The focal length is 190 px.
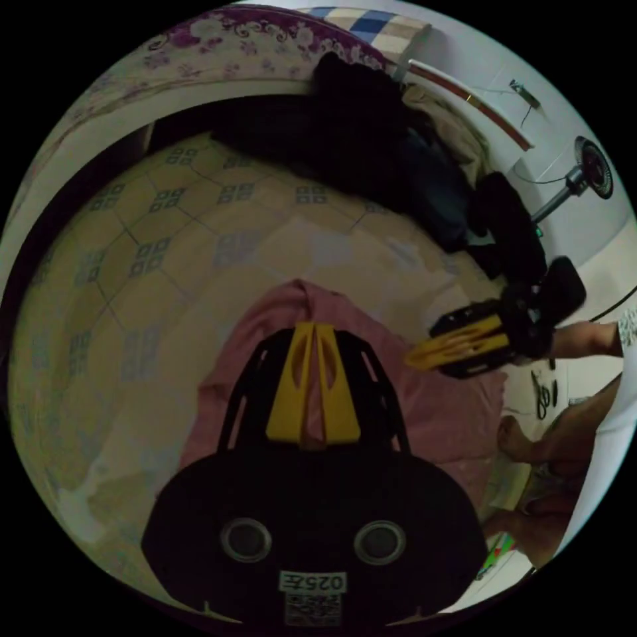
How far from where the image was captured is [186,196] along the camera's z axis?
10.60 inches

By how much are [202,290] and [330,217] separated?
267mm

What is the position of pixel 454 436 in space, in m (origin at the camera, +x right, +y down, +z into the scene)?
(0.224, 0.192, 0.235)

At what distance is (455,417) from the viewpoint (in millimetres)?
247

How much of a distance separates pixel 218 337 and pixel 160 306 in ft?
0.348

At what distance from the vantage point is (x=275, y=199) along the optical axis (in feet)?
1.043

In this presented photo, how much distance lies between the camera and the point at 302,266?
27.5 centimetres

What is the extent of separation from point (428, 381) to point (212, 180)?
1.936ft

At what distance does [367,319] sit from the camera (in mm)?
242

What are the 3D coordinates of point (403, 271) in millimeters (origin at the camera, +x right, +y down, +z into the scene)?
(153, -101, 328)

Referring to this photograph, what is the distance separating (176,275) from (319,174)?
1.245 ft

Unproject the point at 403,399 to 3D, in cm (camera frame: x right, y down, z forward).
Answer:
(11.3, 10.6, 23.4)

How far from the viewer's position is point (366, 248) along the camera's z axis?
1.059ft

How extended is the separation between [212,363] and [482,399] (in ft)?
1.563

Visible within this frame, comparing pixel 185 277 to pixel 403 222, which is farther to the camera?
pixel 403 222

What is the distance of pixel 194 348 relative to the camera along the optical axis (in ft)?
0.649

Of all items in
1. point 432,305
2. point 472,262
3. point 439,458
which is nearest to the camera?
point 439,458

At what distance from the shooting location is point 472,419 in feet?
0.835

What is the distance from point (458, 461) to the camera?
221 millimetres

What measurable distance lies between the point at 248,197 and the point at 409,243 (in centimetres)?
35.4

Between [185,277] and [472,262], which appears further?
[472,262]

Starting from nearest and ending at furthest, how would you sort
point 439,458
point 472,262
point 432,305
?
point 439,458 → point 432,305 → point 472,262
